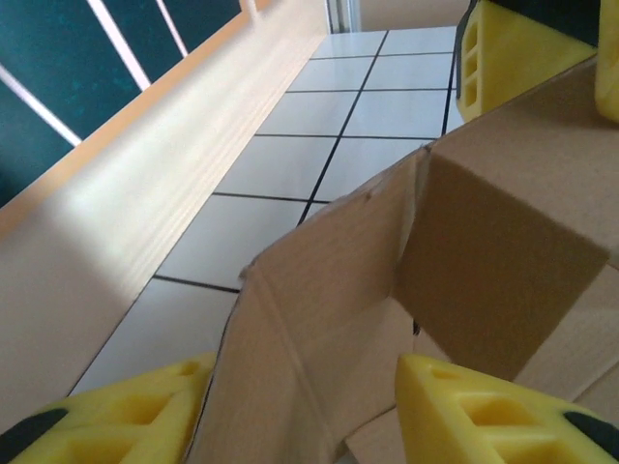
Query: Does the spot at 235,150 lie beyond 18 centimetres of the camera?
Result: yes
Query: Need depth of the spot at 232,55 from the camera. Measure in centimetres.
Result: 36.9 centimetres
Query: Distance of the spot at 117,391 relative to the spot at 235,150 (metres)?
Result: 0.342 metres
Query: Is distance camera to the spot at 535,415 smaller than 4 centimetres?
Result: no
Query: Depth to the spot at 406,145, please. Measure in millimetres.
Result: 360 millimetres
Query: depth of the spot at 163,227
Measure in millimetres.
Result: 304 millimetres
